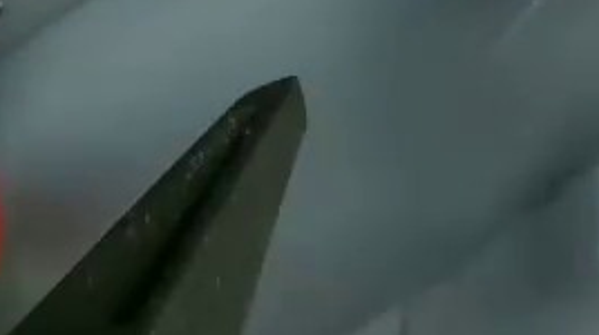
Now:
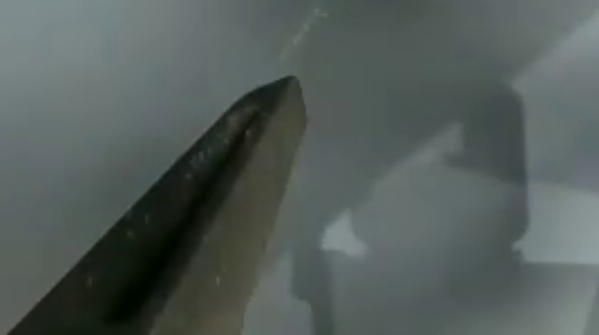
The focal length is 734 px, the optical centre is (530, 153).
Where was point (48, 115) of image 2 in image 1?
hidden
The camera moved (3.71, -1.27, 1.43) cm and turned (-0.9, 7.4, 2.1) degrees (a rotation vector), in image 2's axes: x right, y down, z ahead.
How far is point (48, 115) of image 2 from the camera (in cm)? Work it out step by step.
Match in image 1: hidden, so can't triangulate
Depth ≈ 20.4 cm
